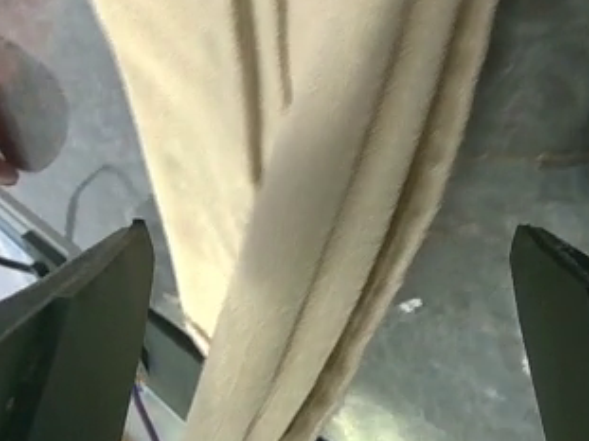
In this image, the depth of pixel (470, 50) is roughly 13.5 cm.
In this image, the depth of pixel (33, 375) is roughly 9.6 cm.
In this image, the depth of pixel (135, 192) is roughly 38.2 cm.
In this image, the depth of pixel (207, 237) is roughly 27.3 cm.
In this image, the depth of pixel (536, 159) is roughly 15.4 cm.
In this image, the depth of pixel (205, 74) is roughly 21.7 cm.
